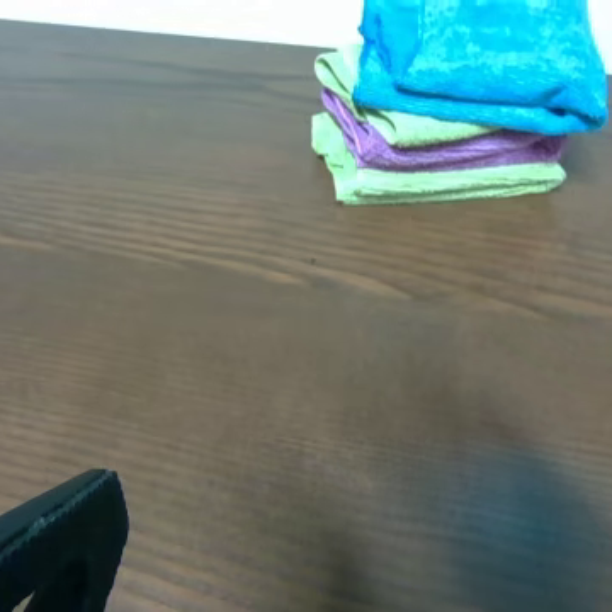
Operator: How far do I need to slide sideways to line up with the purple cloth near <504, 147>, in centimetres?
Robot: Just about 8.4 centimetres right.
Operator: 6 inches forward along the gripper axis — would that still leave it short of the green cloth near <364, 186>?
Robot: yes
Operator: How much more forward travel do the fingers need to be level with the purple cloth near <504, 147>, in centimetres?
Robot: 29.6 centimetres from the fingertips.
